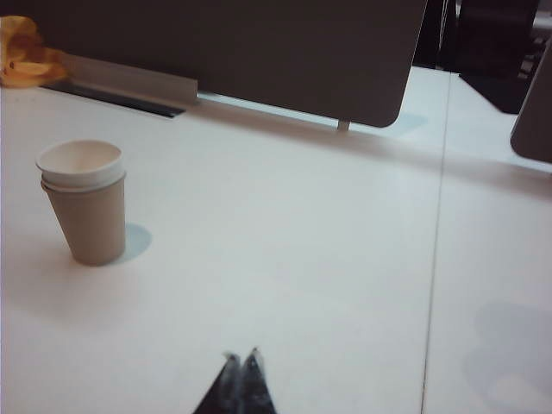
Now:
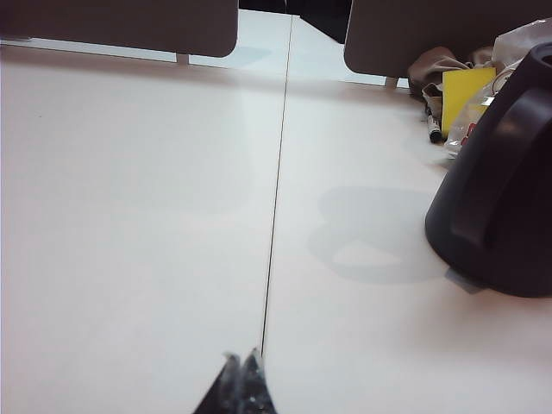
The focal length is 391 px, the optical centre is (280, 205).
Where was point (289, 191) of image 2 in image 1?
[444, 296]
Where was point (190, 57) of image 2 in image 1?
[350, 124]
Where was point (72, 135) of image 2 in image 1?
[253, 201]
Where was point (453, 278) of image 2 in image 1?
out of view
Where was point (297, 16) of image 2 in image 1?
[456, 75]
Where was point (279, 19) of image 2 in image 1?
[436, 78]
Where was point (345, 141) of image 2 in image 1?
[506, 243]
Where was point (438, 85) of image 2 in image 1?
out of view
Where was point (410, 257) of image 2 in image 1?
out of view
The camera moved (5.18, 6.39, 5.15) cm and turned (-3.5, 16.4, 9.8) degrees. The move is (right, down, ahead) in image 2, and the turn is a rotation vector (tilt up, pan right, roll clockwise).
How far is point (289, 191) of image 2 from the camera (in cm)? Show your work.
In image 1: (444, 296)
Lens distortion: small
Corrected for the turn = (444, 296) rotated by (3.5, -16.4, -9.8) degrees = (333, 248)
Parallax in y = 248 - 191 = 57 px
Pixels from centre = 248 - 205 = 43 px
Depth = (focal length × move down - pixels from centre × move ahead) / parallax = (391 × 6.39 - 43 × 5.15) / 57 = (2498.49 - 221.45) / 57 = 2277.04 / 57 = 39.9 cm
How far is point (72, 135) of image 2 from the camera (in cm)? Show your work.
In image 1: (253, 201)
Lens distortion: small
Corrected for the turn = (253, 201) rotated by (3.5, -16.4, -9.8) degrees = (133, 191)
Parallax in x = 133 - 72 = 61 px
Pixels from centre = 133 - 280 = -147 px
Depth = (focal length × move right - pixels from centre × move ahead) / parallax = (391 × 5.18 - (-147) × 5.15) / 61 = (2025.38 - (-757.05)) / 61 = 2782.43 / 61 = 45.6 cm
